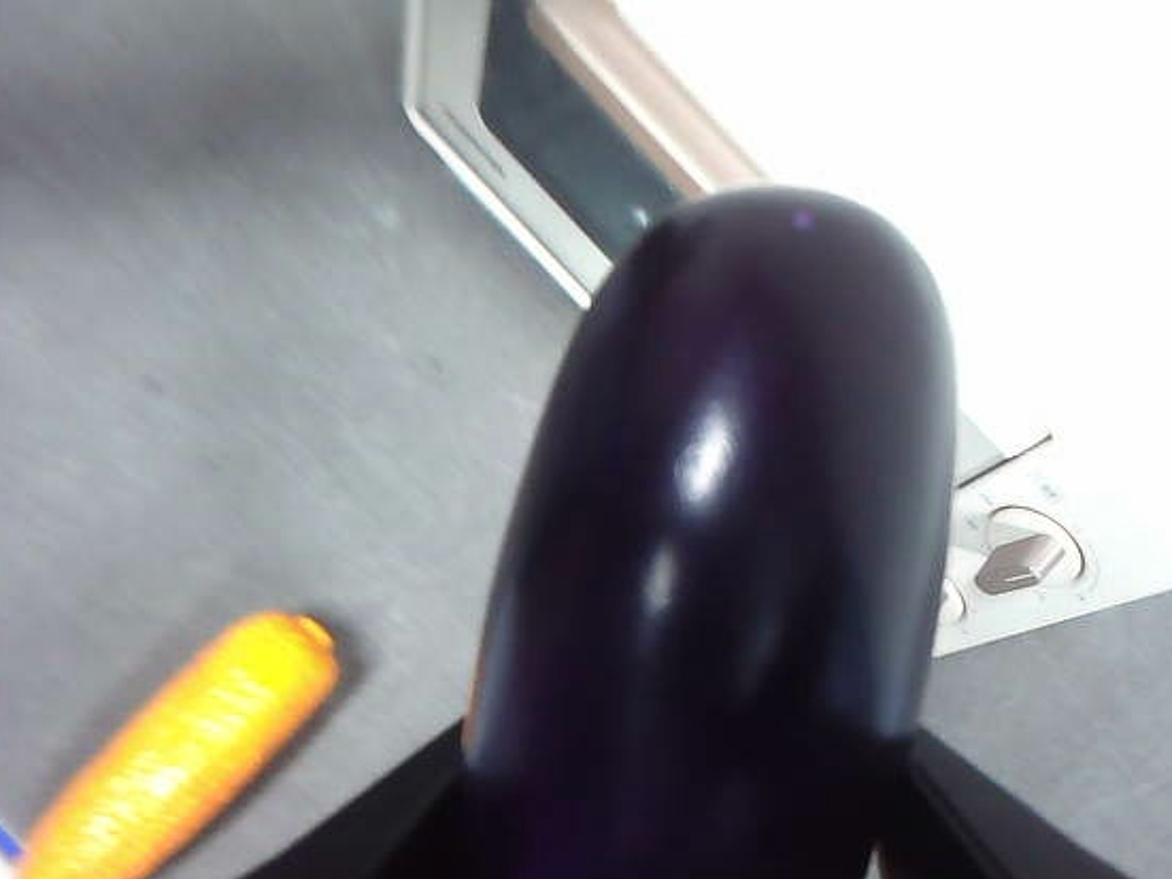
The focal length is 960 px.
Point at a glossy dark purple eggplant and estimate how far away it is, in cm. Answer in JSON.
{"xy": [709, 628], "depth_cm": 7.6}
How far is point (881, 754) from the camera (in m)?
0.089
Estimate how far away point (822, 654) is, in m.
0.080
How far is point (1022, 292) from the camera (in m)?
0.311
